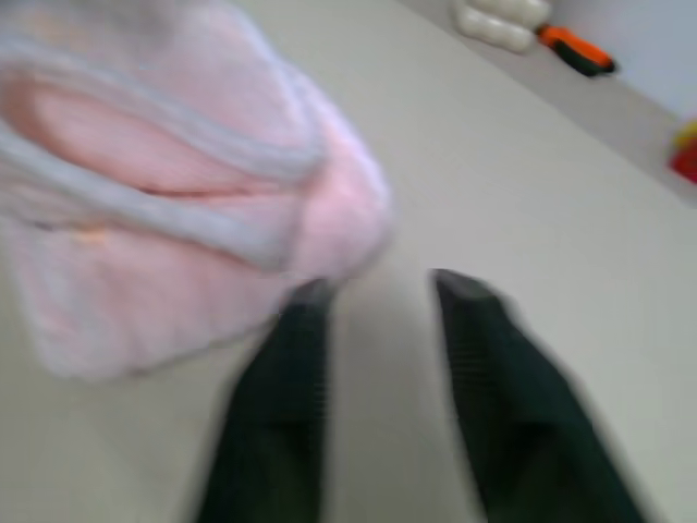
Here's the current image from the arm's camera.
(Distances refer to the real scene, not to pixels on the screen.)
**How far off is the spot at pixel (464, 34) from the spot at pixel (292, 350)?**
48.7 cm

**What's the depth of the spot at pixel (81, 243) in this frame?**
11.6 cm

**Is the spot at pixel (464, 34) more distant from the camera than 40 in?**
no

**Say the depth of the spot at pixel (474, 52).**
42.7 cm

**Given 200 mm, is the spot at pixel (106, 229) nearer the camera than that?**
yes

